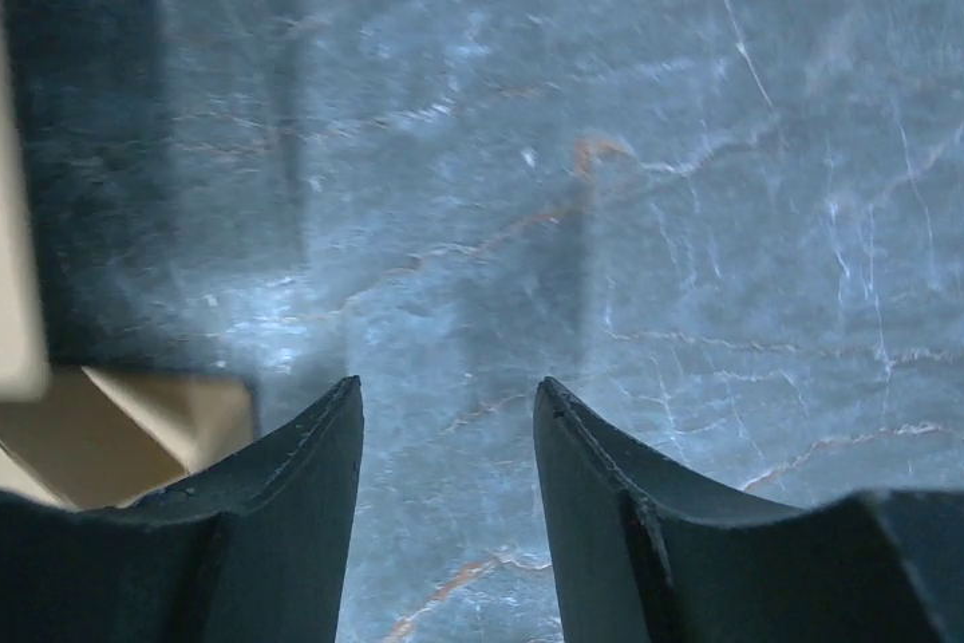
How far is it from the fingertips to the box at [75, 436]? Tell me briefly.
It measures 14.9 centimetres.
